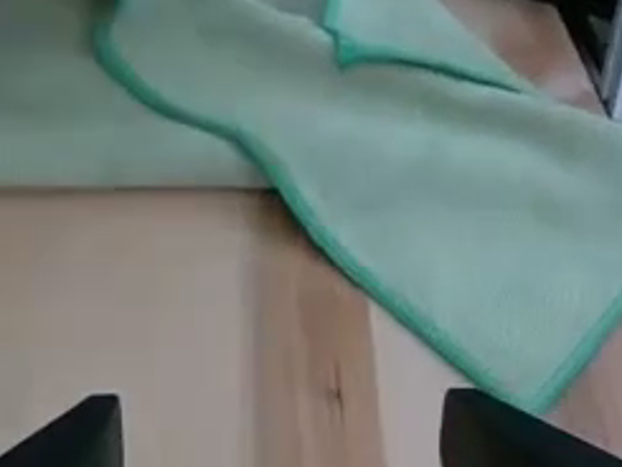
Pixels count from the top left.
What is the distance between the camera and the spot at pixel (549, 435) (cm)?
9.2
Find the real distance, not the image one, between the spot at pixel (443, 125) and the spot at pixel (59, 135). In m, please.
0.148
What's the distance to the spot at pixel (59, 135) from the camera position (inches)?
10.1
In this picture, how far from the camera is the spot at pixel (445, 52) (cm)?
34.4
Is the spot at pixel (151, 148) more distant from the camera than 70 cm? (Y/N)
N
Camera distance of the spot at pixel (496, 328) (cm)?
28.0
